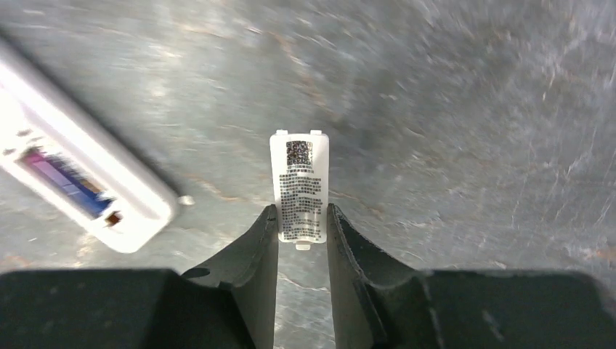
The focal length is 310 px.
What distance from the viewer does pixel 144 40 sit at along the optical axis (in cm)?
14.8

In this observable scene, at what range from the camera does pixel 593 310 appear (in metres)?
0.031

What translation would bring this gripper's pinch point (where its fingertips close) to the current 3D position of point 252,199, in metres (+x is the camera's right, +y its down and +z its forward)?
(-0.030, -0.003, 0.032)

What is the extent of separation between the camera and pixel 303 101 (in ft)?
0.514

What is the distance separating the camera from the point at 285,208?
14.3cm

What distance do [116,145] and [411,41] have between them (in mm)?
156

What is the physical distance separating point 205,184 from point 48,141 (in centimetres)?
7.6

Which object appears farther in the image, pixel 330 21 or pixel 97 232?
pixel 97 232

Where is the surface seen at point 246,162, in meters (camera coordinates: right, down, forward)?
(-0.033, -0.007, 0.172)

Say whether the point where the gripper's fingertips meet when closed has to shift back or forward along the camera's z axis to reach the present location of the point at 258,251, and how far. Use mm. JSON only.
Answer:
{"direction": "back", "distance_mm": 61}

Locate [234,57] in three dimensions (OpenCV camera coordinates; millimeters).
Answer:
(-34, -56, 149)

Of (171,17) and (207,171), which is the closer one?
(171,17)

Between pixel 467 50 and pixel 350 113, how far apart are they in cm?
6.0

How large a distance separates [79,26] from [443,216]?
211mm

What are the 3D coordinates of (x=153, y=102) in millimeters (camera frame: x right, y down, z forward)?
(-78, -37, 160)

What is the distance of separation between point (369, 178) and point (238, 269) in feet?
0.367

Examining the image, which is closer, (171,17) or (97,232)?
(171,17)

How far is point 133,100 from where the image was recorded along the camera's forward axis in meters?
0.160

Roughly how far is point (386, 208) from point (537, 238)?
93mm

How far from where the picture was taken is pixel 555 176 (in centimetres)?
16.8

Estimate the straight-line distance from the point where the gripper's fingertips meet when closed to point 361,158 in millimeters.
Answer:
45

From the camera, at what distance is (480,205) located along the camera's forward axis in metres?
0.177

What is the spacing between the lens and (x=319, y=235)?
0.487 feet

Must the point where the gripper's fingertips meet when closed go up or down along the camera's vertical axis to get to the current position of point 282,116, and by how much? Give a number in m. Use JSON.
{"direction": "up", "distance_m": 0.047}

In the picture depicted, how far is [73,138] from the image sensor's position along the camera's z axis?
0.496ft
